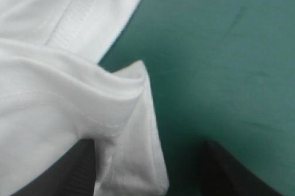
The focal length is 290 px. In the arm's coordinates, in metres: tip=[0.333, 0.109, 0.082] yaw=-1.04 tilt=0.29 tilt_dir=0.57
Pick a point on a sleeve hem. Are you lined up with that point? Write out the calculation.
Sleeve hem: pixel (133, 127)
Where the gripper would land: (147, 160)
Error right in the image ≈ -0.007 m
Error up in the image ≈ 0.014 m
Image right, in the arm's axes = (cos(yaw), sin(yaw)) = (cos(-1.04), sin(-1.04)) = (0.506, -0.862)
Image up, in the arm's axes = (-sin(yaw), cos(yaw)) = (0.862, 0.506)
Move = error right × image right + error up × image up = -0.007 × (0.506, -0.862) + 0.014 × (0.862, 0.506) = (0.009, 0.013) m
New position = tip + move = (0.333, 0.109) + (0.009, 0.013) = (0.342, 0.122) m
Distance to move = √(0.009² + 0.013²) = 0.016 m
Lined up (within 0.02 m)? 0.016 < 0.02, so yes
